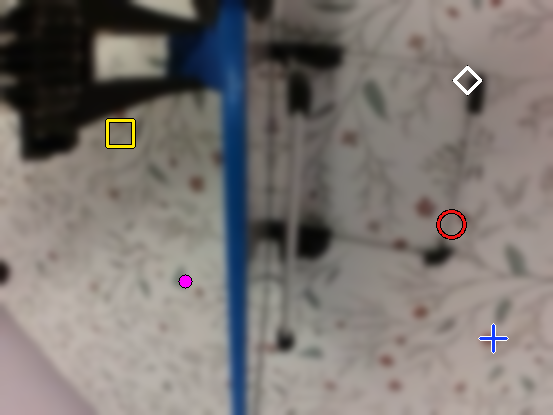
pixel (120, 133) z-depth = 37.8 centimetres
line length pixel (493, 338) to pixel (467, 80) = 23.2 centimetres
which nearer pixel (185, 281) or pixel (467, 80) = Pixel (467, 80)
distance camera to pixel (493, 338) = 34.8 centimetres
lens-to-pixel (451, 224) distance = 31.4 centimetres
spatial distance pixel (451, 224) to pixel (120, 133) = 30.2 centimetres
